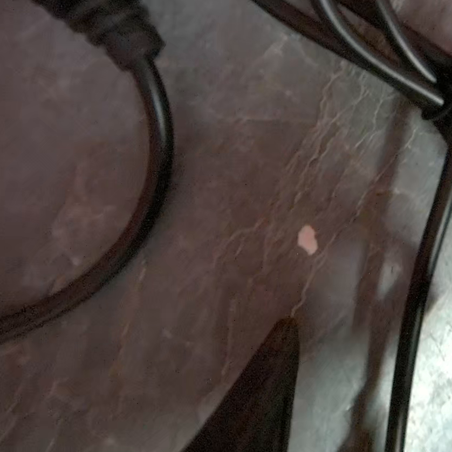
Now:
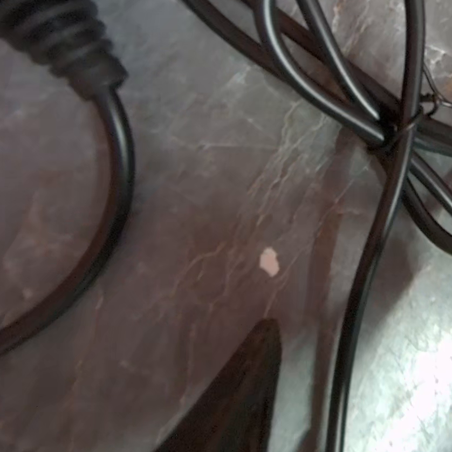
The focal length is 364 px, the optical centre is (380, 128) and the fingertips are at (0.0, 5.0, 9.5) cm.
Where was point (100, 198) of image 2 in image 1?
[140, 170]
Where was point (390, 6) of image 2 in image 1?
out of view
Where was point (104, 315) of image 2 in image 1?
[147, 286]
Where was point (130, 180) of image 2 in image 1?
[169, 153]
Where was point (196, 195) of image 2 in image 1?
[234, 170]
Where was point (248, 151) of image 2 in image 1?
[286, 126]
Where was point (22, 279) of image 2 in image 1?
[71, 247]
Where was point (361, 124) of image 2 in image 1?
[416, 87]
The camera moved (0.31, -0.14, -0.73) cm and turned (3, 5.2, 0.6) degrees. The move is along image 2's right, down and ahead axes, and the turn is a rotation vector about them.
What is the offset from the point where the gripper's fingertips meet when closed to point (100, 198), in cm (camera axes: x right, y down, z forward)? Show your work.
Same point in image 1: (140, 170)
Lens distortion: small, but non-square pixels can throw off triangulation
Depth ≈ 9.4 cm
Right of the camera = (x − centre x) × depth / focal length = (100 − 380) × 9.4 / 364 = -7.2 cm
Down from the camera = (y − centre y) × depth / focal length = (198 − 128) × 9.4 / 364 = 1.8 cm
Offset = (right, down, depth) − fingertips = (-7.2, 1.8, 9.4) − (0.0, 5.0, 9.5) = (-7.2, -3.2, -0.1) cm
Is that point where the fingertips would close? no
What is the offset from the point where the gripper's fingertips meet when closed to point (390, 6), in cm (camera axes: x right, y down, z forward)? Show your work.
Same point in image 1: out of view, so can't triangulate
Depth ≈ 11.9 cm
Right of the camera ≈ 0.3 cm
Down from the camera ≈ -3.8 cm
Offset = (right, down, depth) − fingertips = (0.3, -3.8, 11.9) − (0.0, 5.0, 9.5) = (0.3, -8.8, 2.4) cm
Is that point where the fingertips would close? no
